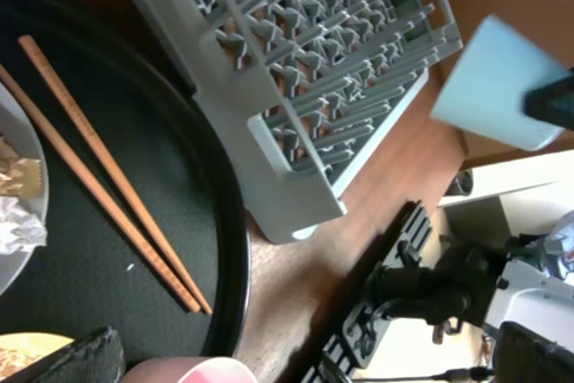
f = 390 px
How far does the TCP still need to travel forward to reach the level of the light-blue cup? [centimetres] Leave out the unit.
19.8

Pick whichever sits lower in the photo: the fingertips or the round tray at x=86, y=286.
The fingertips

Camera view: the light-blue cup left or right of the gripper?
right

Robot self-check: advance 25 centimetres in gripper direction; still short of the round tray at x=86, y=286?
Nope

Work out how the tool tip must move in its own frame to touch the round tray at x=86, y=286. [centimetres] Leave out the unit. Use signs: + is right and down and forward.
-15.4, 9.2, 14.1

